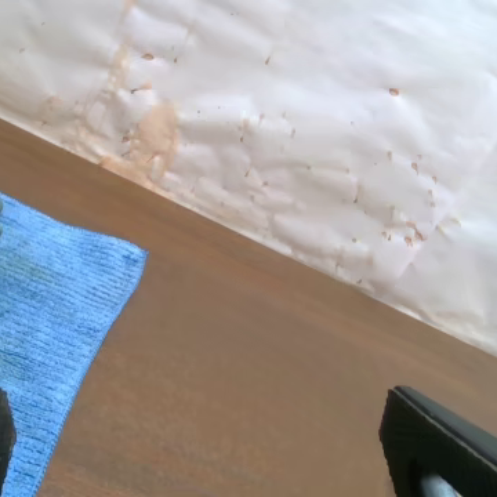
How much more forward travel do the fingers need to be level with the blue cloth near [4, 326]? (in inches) 7.0 in
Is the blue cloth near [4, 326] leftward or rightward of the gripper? left
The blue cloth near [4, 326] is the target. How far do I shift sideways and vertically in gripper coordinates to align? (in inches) 5.5 in to the left, 4.5 in down
